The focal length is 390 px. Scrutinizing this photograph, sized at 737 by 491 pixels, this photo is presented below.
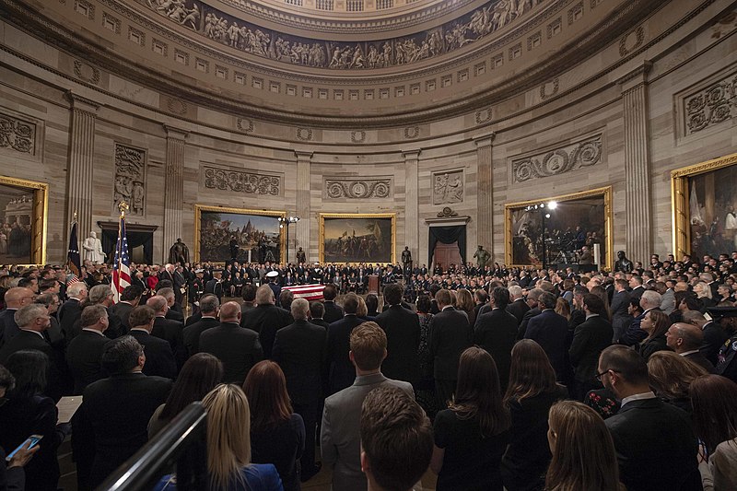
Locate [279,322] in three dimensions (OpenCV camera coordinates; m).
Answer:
(-1.16, 1.01, 5.16)

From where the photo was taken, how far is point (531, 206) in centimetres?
1909

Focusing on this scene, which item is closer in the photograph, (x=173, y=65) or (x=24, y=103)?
(x=24, y=103)

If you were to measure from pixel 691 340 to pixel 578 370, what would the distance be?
4.92ft

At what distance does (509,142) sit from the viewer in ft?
70.3

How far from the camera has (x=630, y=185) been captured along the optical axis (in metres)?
15.0

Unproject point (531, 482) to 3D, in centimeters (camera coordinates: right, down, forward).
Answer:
(109, 159, 264)

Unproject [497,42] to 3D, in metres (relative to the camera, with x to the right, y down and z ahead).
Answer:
(7.25, -11.34, 22.05)

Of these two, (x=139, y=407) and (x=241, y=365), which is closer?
(x=139, y=407)

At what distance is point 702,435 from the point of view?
2.33 meters

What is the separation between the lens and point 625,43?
15445 millimetres

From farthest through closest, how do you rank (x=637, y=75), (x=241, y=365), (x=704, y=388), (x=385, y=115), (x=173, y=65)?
(x=385, y=115) → (x=173, y=65) → (x=637, y=75) → (x=241, y=365) → (x=704, y=388)

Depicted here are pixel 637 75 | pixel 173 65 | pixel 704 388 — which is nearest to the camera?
pixel 704 388

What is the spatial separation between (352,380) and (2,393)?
3.09m

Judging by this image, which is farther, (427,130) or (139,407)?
(427,130)

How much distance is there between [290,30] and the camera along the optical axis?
2620 cm

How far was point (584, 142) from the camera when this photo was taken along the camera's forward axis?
57.7 feet

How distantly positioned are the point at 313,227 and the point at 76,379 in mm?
22222

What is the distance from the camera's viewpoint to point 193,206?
2197 cm

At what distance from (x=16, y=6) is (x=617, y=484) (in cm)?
2180

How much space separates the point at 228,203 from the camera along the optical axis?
23328 millimetres

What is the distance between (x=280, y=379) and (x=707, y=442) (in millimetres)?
2566

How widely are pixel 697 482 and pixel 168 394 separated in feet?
10.9
